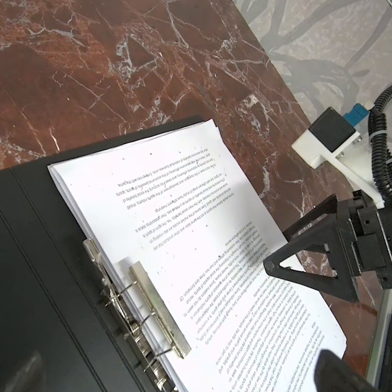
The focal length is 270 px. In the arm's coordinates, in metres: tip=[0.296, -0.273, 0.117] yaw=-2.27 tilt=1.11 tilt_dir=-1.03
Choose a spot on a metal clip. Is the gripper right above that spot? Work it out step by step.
Metal clip: at (156, 309)
Where the gripper would land: (84, 378)
Offset right in the picture ≈ 0.037 m
Offset up in the picture ≈ 0.038 m
Picture right, in the arm's axes = (cos(yaw), sin(yaw)) = (cos(-2.27), sin(-2.27)) = (-0.644, -0.765)
Picture up, in the arm's axes = (-sin(yaw), cos(yaw)) = (0.765, -0.644)
Move = offset right × picture right + offset up × picture up = 0.037 × (-0.644, -0.765) + 0.038 × (0.765, -0.644) = (0.005, -0.053) m
Goal = tip + move = (0.296, -0.273) + (0.005, -0.053) = (0.301, -0.326) m
Distance to move = √(0.005² + (-0.053)²) = 0.053 m
Lined up (within 0.02 m)? 0.053 ≥ 0.02, so no
